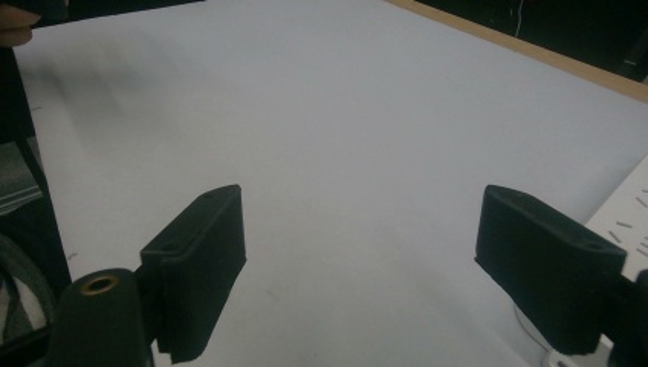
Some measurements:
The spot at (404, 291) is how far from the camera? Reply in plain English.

The spot at (404, 291) sits about 18.9 centimeters away.

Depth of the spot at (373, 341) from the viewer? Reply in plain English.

Roughly 17.0 centimeters.

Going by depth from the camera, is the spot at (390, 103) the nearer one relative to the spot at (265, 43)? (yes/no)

Yes

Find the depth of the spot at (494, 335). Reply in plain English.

The depth is 17.3 centimeters.

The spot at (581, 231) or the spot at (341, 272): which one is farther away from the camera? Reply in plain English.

The farther one is the spot at (341, 272).

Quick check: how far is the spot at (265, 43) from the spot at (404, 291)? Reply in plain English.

Estimated: 35.5 centimeters.

